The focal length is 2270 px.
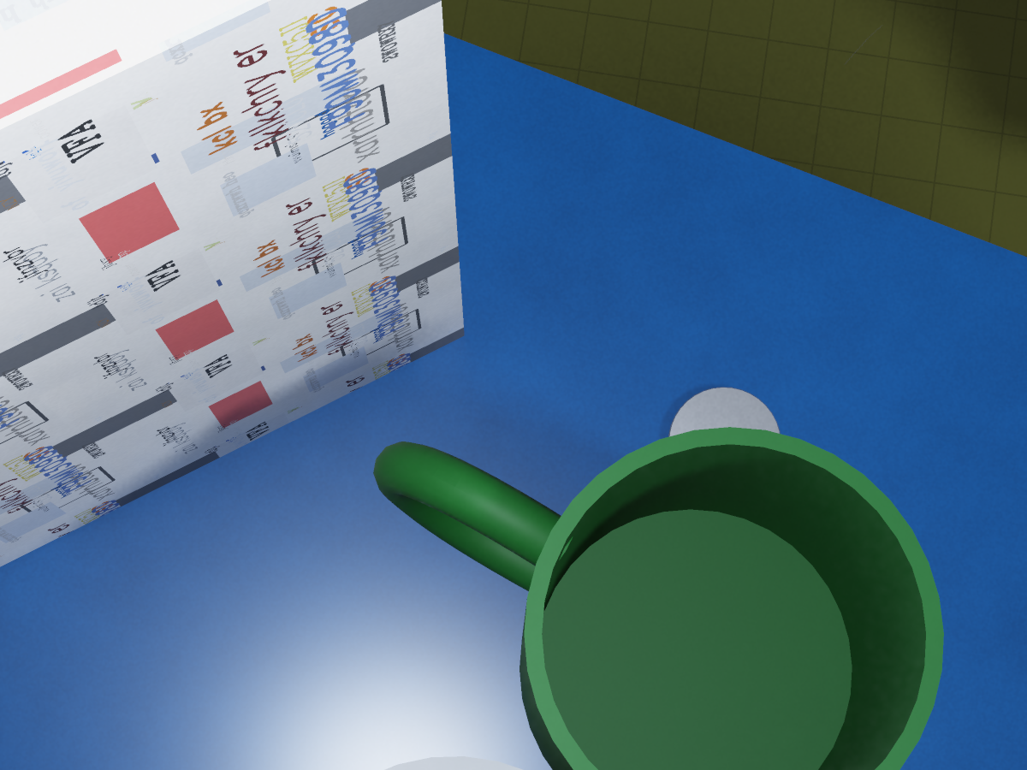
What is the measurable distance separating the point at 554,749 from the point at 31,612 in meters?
0.130

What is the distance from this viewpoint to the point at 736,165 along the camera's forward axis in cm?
48.8

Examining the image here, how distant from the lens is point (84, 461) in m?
0.419

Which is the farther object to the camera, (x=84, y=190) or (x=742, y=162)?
(x=742, y=162)

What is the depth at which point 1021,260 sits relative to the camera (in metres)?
0.484

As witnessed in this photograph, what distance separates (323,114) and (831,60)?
0.759m

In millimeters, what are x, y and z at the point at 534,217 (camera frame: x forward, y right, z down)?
(485, 4, -36)

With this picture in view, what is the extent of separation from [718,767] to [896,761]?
0.277 ft

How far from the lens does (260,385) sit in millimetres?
431

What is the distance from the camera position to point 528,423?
1.564 feet

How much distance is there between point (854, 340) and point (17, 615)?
184 millimetres

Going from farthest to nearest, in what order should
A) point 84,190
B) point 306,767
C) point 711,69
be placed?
1. point 711,69
2. point 306,767
3. point 84,190

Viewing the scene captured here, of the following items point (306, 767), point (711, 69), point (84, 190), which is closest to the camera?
point (84, 190)

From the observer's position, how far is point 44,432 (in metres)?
0.386

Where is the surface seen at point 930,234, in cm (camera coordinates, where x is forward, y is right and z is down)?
(48.5, 8.9, -3.2)

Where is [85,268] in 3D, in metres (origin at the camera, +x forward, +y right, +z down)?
(0.315, -0.059, -0.016)

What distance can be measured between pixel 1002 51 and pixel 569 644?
643 mm

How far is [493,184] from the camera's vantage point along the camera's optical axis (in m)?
0.486

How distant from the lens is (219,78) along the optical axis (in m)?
0.273

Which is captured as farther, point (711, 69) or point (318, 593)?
point (711, 69)

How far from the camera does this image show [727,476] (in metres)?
0.424
